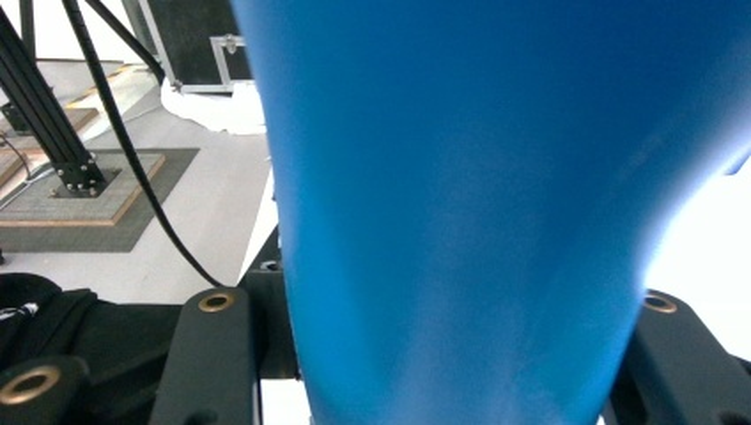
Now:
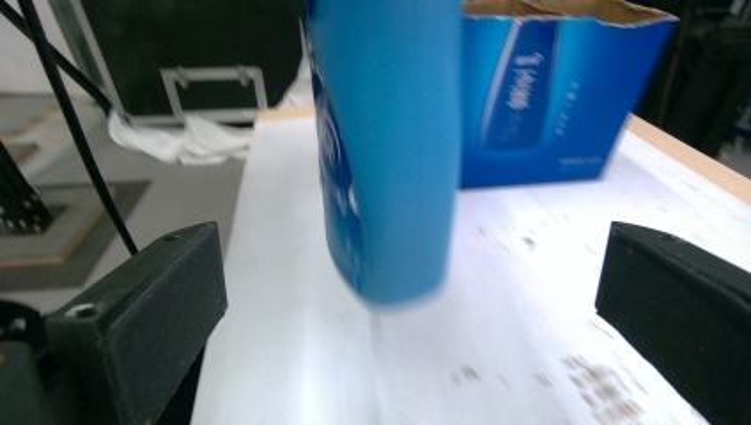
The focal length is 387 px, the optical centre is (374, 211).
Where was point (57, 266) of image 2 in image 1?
[109, 229]
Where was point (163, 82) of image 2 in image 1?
[213, 49]
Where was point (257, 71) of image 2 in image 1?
hidden
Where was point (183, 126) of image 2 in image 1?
[231, 95]
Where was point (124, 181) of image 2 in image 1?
[173, 148]
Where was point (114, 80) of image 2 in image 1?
[165, 47]
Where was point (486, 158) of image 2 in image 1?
hidden
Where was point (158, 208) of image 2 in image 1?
[203, 176]
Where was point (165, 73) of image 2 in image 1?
[214, 40]
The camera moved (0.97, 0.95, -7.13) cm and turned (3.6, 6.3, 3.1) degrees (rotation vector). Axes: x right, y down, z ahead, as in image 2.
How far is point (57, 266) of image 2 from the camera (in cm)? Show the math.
In image 1: (109, 229)
Lens distortion: small
With the camera's turn undone = (109, 229) rotated by (-3.6, -6.3, -3.1) degrees = (41, 273)
Shift in x = 41 - 57 = -16 px
Pixels from centre = 41 - 374 = -333 px
Depth = (focal length * move right - pixels from centre * move ahead) / shift = (387 * 0.97 - (-333) * (-7.13)) / (-16) = (375.39 - 2374.29) / (-16) = -1998.9 / (-16) = 124.9 cm
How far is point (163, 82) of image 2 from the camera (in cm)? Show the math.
In image 1: (213, 49)
Lens distortion: small
With the camera's turn undone = (213, 49) rotated by (-3.6, -6.3, -3.1) degrees = (157, 79)
Shift in x = 157 - 163 = -6 px, too small to triangulate
Depth by eye ~ 173.3 cm
